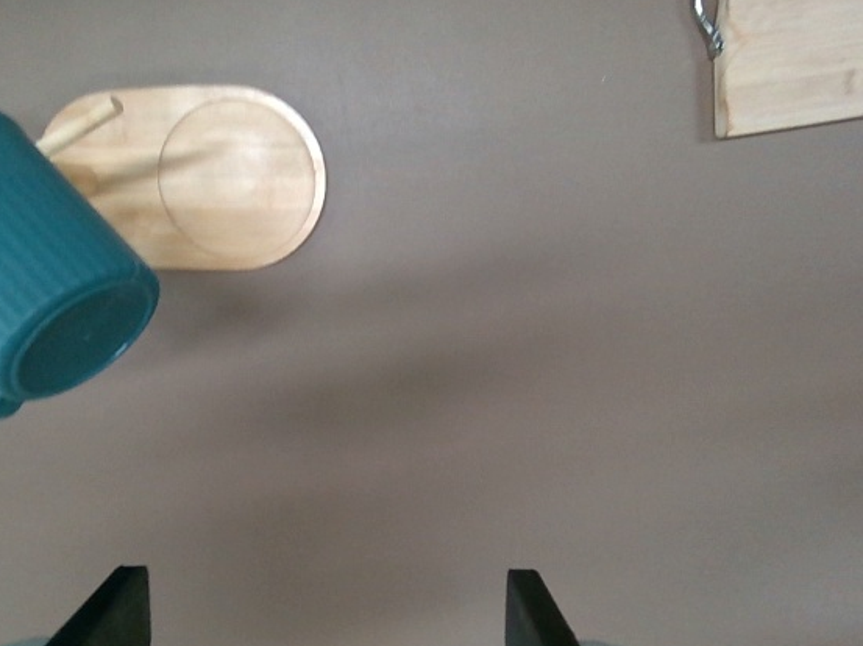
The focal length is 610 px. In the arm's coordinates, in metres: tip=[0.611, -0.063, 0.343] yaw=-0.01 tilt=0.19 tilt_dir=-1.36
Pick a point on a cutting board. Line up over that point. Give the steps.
Cutting board: at (205, 173)
Where the gripper would land: (337, 316)
Gap right in the picture ≈ -0.096 m
Gap up in the picture ≈ 0.112 m
Picture right, in the arm's axes = (cos(yaw), sin(yaw)) = (cos(-0.01), sin(-0.01)) = (1.000, -0.010)
Picture up, in the arm's axes = (-sin(yaw), cos(yaw)) = (0.010, 1.000)
Move = gap right · picture right + gap up · picture up = -0.096 · (1.000, -0.010) + 0.112 · (0.010, 1.000) = (-0.095, 0.113) m
Target = tip + move = (0.611, -0.063) + (-0.095, 0.113) = (0.516, 0.050) m
Length of the move = √((-0.095)² + 0.113²) = 0.148 m
Lined up before moving (within 0.02 m)? 0.148 ≥ 0.02, so no
